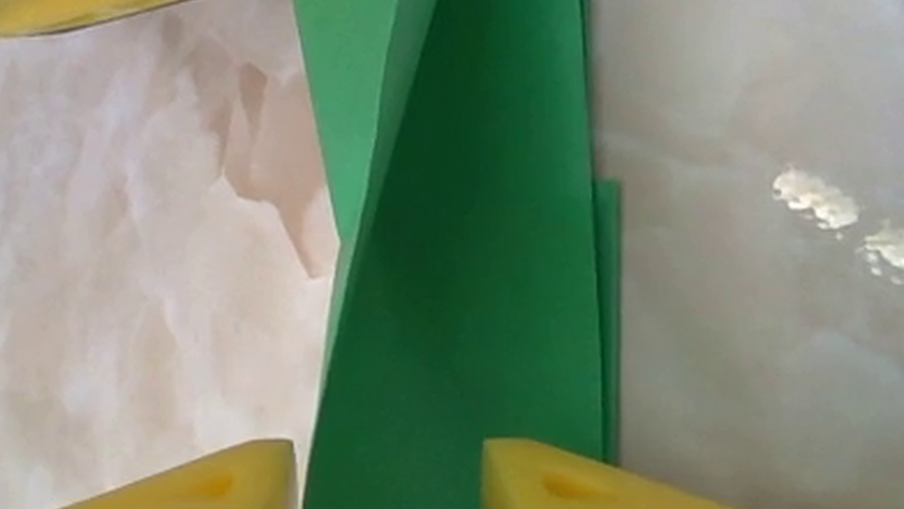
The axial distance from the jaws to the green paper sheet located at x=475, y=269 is 2.2 centimeters.
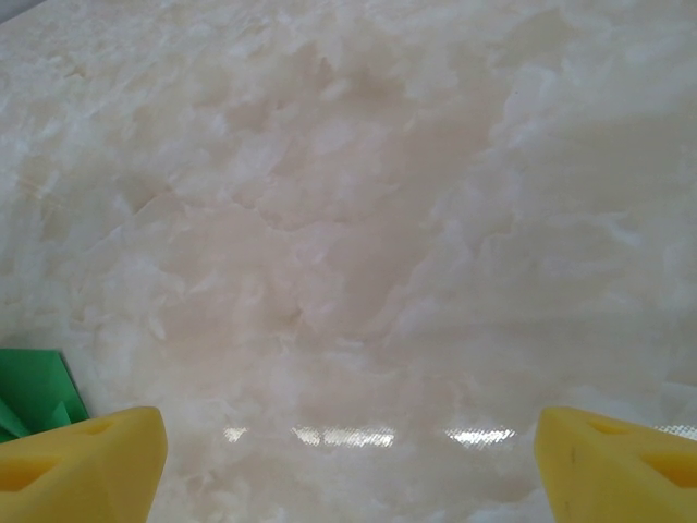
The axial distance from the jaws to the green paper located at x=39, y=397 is 12.1 centimeters.
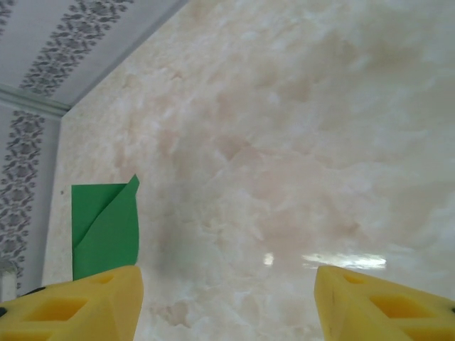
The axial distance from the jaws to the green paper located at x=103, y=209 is 14.9 centimeters.
